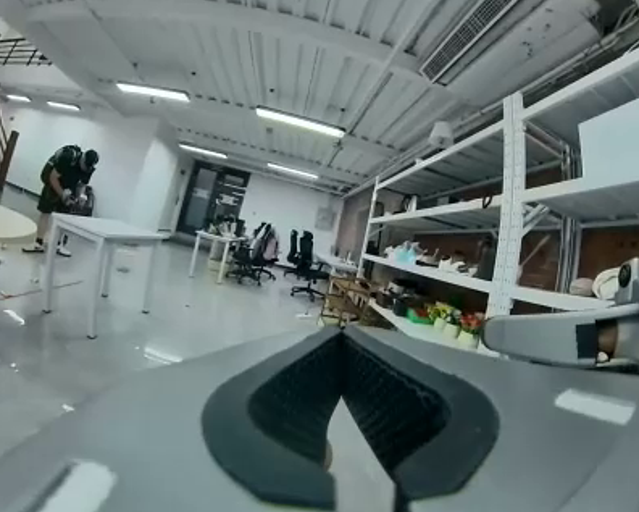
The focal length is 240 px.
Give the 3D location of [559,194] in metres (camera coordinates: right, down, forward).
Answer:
(0.926, -0.193, 0.670)

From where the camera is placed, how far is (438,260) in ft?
5.65

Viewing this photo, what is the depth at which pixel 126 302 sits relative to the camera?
7.033 feet

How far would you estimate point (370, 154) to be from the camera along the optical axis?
13.775ft

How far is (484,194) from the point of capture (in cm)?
180.5

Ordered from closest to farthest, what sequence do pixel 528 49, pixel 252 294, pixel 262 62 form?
1. pixel 528 49
2. pixel 262 62
3. pixel 252 294

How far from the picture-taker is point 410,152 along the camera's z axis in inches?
134.39

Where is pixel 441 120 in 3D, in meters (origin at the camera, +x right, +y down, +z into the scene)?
(1.595, -1.723, 2.594)

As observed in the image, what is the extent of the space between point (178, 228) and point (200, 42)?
166.95 inches

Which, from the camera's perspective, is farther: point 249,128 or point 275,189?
point 275,189

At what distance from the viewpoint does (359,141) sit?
12.257 ft

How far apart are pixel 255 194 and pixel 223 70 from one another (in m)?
3.09

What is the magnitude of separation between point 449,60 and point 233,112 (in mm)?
3400

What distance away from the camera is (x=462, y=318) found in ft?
4.61

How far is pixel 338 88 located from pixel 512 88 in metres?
1.94

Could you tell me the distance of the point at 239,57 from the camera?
2.18 meters

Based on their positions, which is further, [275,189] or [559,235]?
[275,189]

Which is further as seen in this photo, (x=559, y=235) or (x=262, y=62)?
(x=262, y=62)

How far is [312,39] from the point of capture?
1.55 metres

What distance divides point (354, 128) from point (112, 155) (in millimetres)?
4740

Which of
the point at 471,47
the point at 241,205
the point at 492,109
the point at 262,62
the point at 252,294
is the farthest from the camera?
the point at 241,205

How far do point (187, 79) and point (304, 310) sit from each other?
12.836 ft

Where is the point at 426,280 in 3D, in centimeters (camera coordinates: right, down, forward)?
(112.1, 28.2, 244.3)
